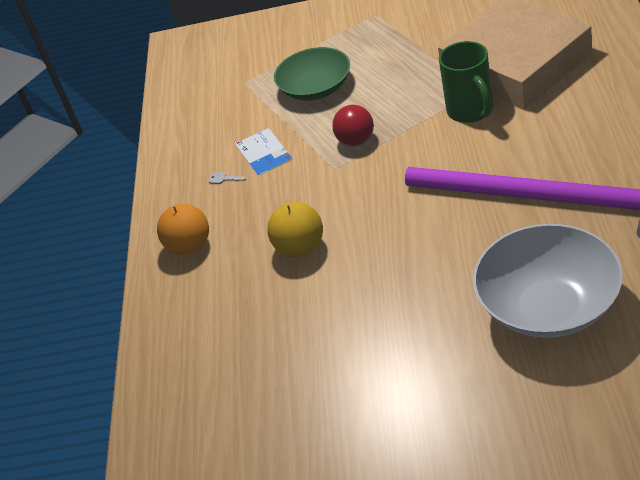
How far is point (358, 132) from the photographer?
1.442 meters

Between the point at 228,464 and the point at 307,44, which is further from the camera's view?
the point at 307,44

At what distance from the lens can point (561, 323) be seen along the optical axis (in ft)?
3.893

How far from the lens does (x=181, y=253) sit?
1.371 meters

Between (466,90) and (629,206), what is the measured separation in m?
0.279

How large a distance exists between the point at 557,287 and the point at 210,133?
58.8cm

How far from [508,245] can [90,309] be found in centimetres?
147.7

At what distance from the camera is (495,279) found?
122.8 cm

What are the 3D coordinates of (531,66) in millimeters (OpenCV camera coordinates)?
(285, -234, 1449)

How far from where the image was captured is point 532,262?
1245 millimetres

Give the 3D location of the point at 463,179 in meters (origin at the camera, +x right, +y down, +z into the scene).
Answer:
(0.181, -0.076, 1.354)

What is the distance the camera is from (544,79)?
1463mm

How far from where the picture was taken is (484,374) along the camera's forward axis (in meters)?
1.164

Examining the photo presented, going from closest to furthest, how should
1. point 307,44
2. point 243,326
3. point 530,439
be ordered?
point 530,439, point 243,326, point 307,44

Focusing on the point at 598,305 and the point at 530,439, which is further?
the point at 598,305

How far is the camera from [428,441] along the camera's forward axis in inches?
43.99

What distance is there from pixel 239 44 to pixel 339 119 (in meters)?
0.346
